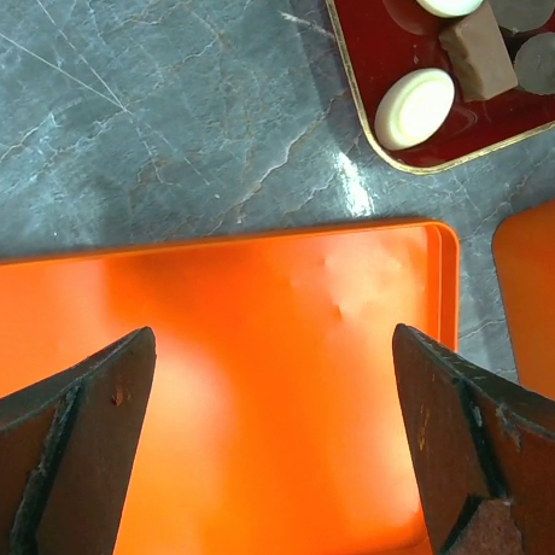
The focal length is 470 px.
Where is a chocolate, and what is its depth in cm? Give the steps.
Location: (473, 44)
Edge pixels: (463, 18), (494, 95)
Span in pixels = sqrt((494 - 463)**2 + (95 - 18)**2) = 83 px
True span ~ 3.3 cm
Depth = focal length * true span / span in pixels = 470 * 3.3 / 83 = 18.7 cm
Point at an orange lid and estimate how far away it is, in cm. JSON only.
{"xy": [273, 460], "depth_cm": 24.6}
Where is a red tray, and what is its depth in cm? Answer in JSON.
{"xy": [385, 34], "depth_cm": 20.0}
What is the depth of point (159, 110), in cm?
19.5
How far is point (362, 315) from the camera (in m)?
0.235
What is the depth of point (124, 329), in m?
0.214
